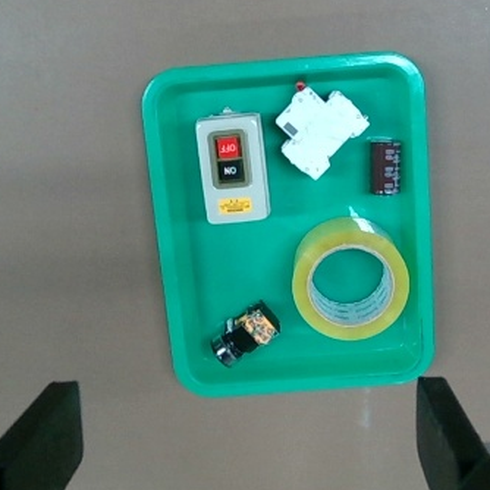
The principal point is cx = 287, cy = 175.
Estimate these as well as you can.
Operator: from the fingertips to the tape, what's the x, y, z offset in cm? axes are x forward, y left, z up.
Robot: 38.9, -8.9, -7.5
